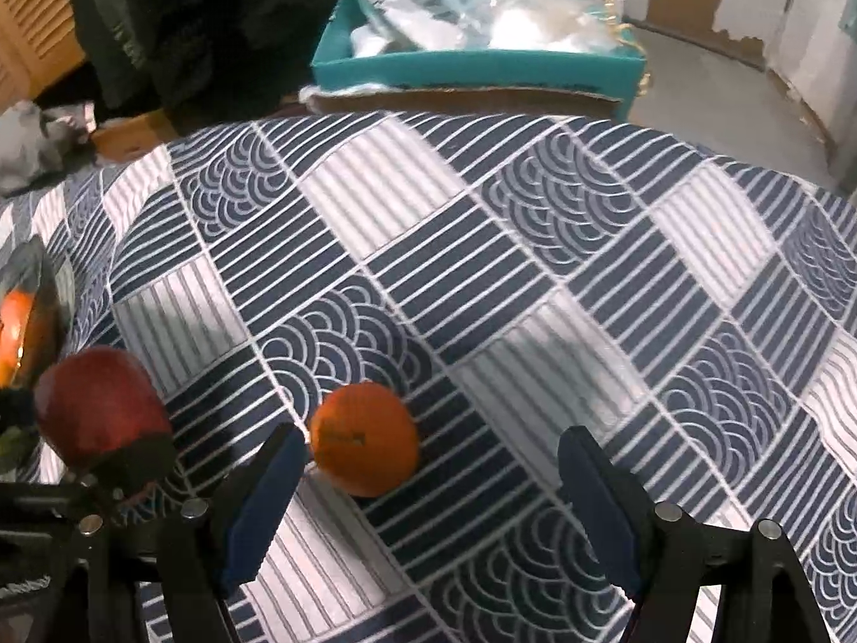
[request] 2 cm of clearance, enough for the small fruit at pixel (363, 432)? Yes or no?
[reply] no
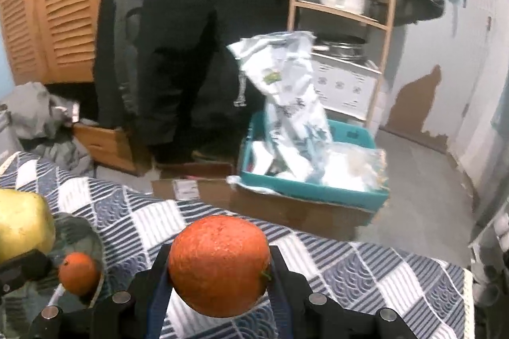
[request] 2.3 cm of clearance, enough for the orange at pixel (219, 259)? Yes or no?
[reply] no
